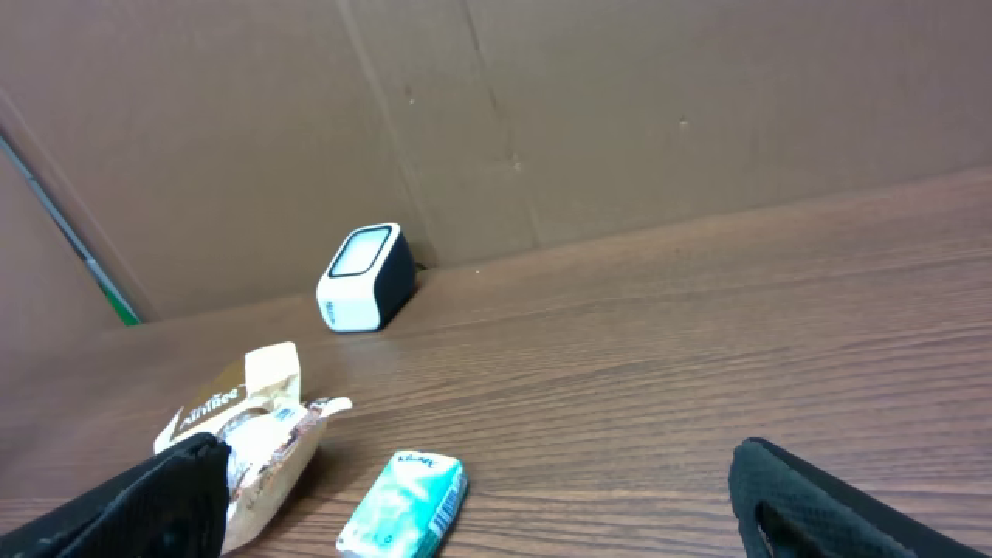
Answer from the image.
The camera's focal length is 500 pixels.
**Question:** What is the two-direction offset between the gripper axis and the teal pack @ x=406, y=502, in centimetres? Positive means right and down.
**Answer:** (-5.2, 17.7)

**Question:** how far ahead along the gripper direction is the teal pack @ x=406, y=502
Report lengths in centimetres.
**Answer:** 14.5

